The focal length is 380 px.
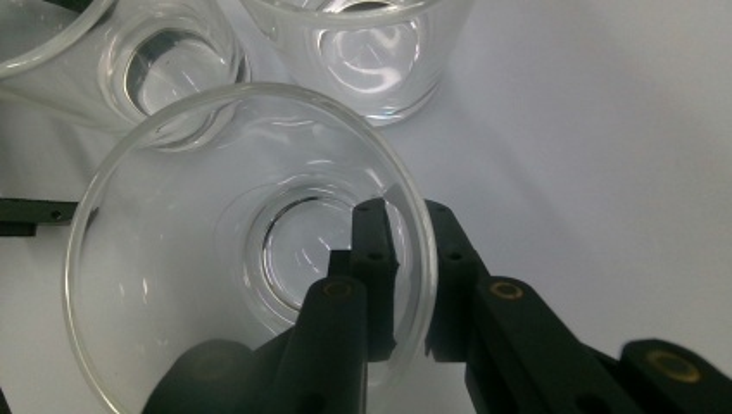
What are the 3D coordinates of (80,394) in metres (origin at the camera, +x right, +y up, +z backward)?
(-0.119, -0.078, -0.156)

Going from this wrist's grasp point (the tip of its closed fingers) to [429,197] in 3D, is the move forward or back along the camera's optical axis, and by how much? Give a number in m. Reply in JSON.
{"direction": "forward", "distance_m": 0.044}

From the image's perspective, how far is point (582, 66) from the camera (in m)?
0.159

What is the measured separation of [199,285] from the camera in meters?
0.158

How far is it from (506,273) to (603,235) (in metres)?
0.042

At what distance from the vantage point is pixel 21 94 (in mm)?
177

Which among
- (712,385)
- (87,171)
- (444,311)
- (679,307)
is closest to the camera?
(712,385)

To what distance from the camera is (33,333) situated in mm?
162

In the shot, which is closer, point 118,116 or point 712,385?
point 712,385

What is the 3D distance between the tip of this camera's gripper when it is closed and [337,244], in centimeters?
4.8

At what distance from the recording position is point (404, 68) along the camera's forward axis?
16.0 cm

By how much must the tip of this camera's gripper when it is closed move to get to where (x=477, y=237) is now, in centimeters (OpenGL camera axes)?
(3.7, -0.6, -4.1)

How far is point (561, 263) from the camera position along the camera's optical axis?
150 millimetres

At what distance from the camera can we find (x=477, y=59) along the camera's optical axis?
163mm

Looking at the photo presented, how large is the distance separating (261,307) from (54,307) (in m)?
0.094

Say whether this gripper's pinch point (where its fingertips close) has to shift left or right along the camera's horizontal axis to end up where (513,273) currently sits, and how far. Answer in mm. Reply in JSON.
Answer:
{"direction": "right", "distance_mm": 51}

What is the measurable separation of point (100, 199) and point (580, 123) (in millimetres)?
211

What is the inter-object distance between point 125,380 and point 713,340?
0.769 ft

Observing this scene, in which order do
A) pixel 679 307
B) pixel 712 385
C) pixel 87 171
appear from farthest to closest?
pixel 87 171 > pixel 679 307 > pixel 712 385

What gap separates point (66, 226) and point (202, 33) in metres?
0.106

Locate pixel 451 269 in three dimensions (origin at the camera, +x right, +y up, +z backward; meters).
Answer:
(0.018, -0.013, -0.077)

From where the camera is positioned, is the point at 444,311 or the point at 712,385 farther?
the point at 444,311

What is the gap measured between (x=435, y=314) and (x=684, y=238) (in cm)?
13.2

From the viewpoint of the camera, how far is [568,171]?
15.4 centimetres

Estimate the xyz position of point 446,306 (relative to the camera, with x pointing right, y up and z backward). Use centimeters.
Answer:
(1.7, -2.1, -7.8)

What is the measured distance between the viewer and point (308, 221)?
0.159 m
